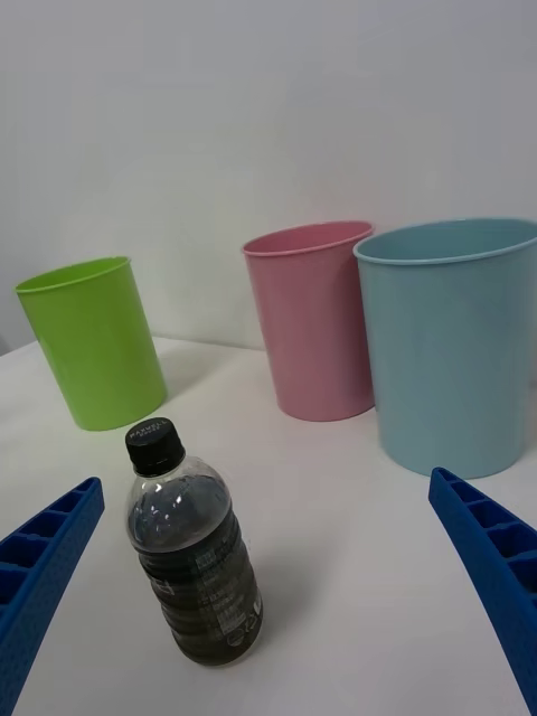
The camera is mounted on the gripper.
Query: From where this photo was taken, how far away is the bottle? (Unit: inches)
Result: 10.3 inches
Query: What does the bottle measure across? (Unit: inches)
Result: 2.5 inches
